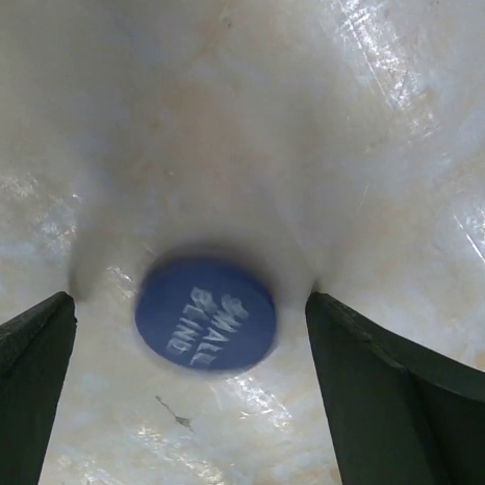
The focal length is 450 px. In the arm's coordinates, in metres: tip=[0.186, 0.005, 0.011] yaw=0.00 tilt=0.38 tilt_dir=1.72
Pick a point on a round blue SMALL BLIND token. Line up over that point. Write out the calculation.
Round blue SMALL BLIND token: pixel (206, 308)
Spot straight below the gripper: (193, 300)
Offset right in the picture ≈ 0.005 m
Offset up in the picture ≈ 0.003 m
Picture right, in the arm's axes = (cos(yaw), sin(yaw)) = (cos(0.00), sin(0.00)) = (1.000, 0.000)
Picture up, in the arm's axes = (-sin(yaw), cos(yaw)) = (0.000, 1.000)
Move = offset right × picture right + offset up × picture up = 0.005 × (1.000, 0.000) + 0.003 × (0.000, 1.000) = (0.005, 0.003) m
New position = tip + move = (0.186, 0.005) + (0.005, 0.003) = (0.191, 0.008) m
Length of the move = √(0.005² + 0.003²) = 0.006 m
Lined up before moving (within 0.02 m)? 0.006 < 0.02, so yes
